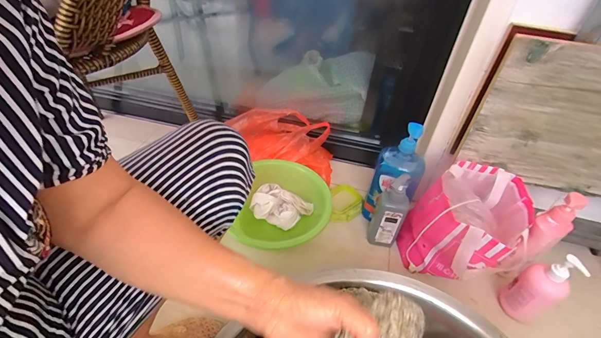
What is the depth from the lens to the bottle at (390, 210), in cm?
74.8
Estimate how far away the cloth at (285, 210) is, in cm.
81.8
